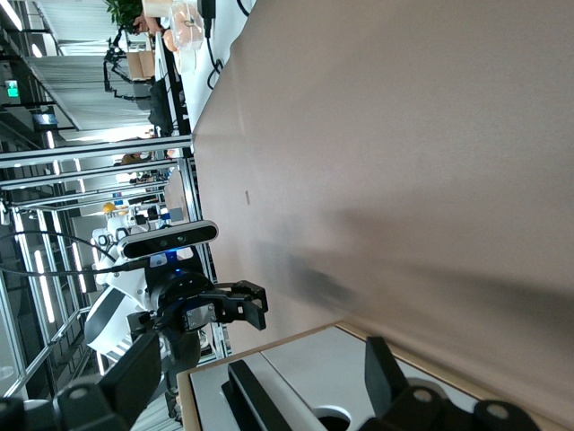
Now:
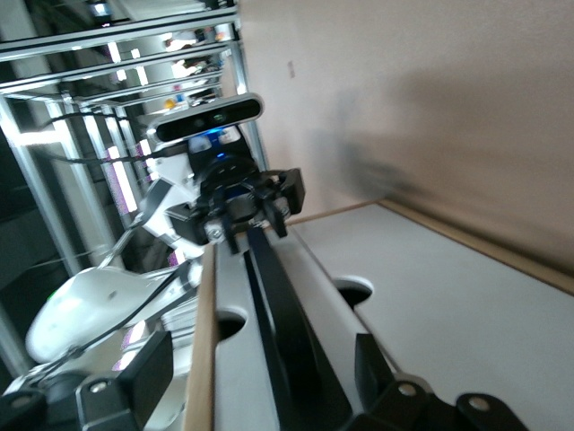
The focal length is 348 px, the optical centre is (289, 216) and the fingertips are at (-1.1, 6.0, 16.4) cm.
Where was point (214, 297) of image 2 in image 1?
[202, 430]
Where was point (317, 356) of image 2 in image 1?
out of view
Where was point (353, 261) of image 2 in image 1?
[327, 390]
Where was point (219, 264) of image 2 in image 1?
[198, 399]
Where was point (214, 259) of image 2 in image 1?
[193, 392]
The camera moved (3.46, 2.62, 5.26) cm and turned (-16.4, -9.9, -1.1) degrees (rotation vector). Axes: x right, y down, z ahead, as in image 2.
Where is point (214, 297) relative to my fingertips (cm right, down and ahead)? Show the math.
Same point in image 1: (202, 430)
Lens distortion: small
With the camera's turn undone = (202, 430) rotated by (16.4, 9.9, 1.1) degrees = (268, 306)
Disparity in x = 268 − 214 = 54 px
Pixels from centre = 268 − 289 = -21 px
Depth = (focal length × move right − pixels from centre × move ahead) ÷ disparity = (348 × 3.46 − (-21) × 5.26) ÷ 54 = (1204.08 − (-110.46)) ÷ 54 = 1314.54 ÷ 54 = 24.3 cm
Right of the camera = (x − centre x) × depth ÷ focal length = (214 − 289) × 24.3 ÷ 348 = -5.2 cm
Down from the camera = (y − centre y) × depth ÷ focal length = (297 − 216) × 24.3 ÷ 348 = 5.7 cm
From the fingertips = (right, down, depth) − fingertips = (-5.2, 5.7, 24.3) − (-1.1, 6.0, 16.4) = (-4.1, -0.3, 7.9) cm
Would the fingertips close on that exact spot? no
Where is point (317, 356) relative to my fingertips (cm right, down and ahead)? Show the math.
Same point in image 1: out of view, so can't triangulate
Estimated depth ≈ 15.4 cm
Right of the camera = (x − centre x) × depth ÷ focal length = (317 − 289) × 15.4 ÷ 348 = 1.2 cm
Down from the camera = (y − centre y) × depth ÷ focal length = (356 − 216) × 15.4 ÷ 348 = 6.2 cm
From the fingertips = (right, down, depth) − fingertips = (1.2, 6.2, 15.4) − (-1.1, 6.0, 16.4) = (2.3, 0.2, -1.0) cm
Would the fingertips close on that exact spot? maybe
